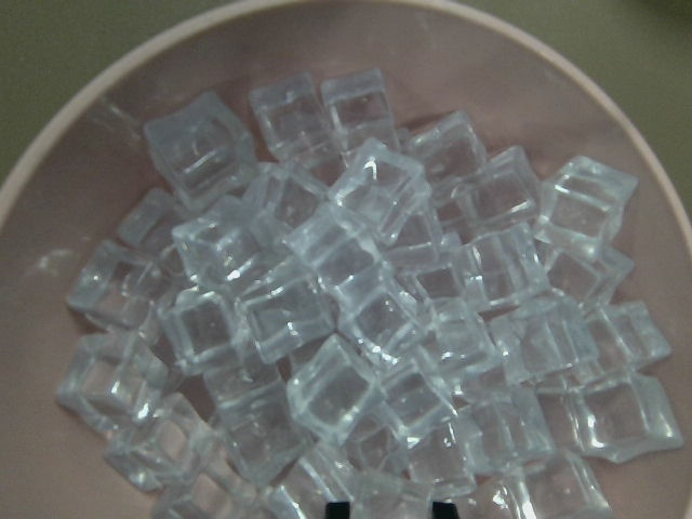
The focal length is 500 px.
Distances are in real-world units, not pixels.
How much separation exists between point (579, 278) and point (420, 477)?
8.6cm

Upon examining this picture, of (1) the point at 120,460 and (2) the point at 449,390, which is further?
(2) the point at 449,390

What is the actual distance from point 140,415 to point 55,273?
4.9cm

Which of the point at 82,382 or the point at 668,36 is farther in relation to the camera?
the point at 668,36

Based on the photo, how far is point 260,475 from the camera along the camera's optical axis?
160 mm

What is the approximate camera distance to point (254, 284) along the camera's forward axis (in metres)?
0.153

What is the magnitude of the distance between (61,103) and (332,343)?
14.9 centimetres

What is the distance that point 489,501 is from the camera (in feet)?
0.558

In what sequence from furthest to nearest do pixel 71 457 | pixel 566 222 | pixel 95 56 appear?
pixel 95 56 > pixel 566 222 > pixel 71 457

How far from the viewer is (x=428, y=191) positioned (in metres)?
0.168

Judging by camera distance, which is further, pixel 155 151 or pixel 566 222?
pixel 566 222

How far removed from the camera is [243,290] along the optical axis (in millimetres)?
153

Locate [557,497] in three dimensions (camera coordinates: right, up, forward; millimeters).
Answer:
(69, -79, 163)

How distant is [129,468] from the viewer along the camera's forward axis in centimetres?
15.0

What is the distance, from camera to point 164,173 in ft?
0.490

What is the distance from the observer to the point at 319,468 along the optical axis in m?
0.161

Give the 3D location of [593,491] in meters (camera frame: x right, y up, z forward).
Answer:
(0.079, -0.075, 0.161)

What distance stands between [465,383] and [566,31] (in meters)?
0.196

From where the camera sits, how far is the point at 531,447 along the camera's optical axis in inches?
6.52

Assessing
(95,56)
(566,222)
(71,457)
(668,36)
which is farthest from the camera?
(668,36)

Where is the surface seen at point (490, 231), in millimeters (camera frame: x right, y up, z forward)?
(50, 9, 175)

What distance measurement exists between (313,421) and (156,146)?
0.095 metres

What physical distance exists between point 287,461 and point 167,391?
0.044 meters
